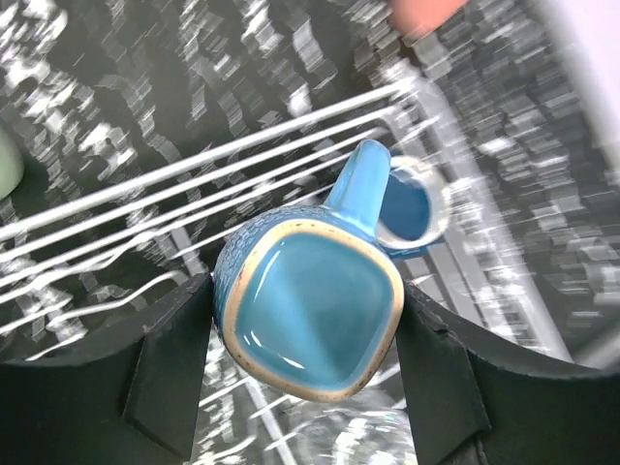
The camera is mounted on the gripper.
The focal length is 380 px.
- How far apart, point to point, are the glossy teal ceramic cup located at (310,295) and point (529,217)? (in cm) Leave out the unit.
= 41.8
- Point (529,217) and the glossy teal ceramic cup located at (310,295): which is further from the camera?
= point (529,217)
- Tell which is farther away: point (503,129) or point (259,119).
= point (503,129)
- Estimate the extra distance from the camera to point (547,173) compared with point (276,29). (in cm) Leave out the unit.
= 6.4
- What depth does the camera see point (418,321) at? (in cm) Leave out the unit.
= 11.3
- What is the distance between the camera and point (255,192)? (in cm) Leave out the unit.
= 36.2
